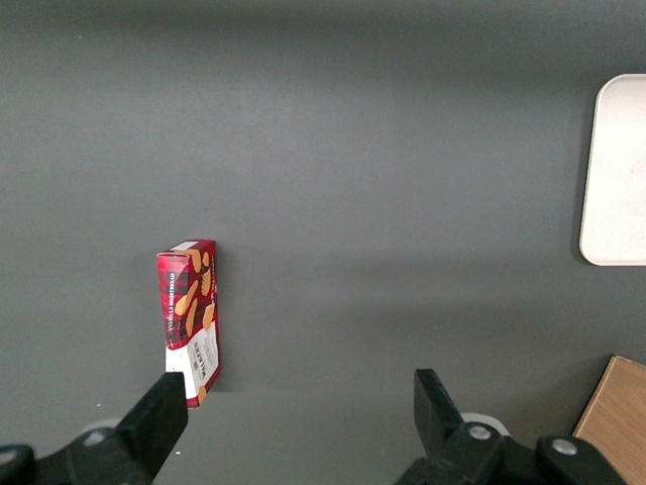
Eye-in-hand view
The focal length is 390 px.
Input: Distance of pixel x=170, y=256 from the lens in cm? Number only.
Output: 45.7
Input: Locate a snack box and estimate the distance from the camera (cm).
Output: x=189, y=318, 46.9 cm
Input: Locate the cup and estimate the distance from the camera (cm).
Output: cup not found
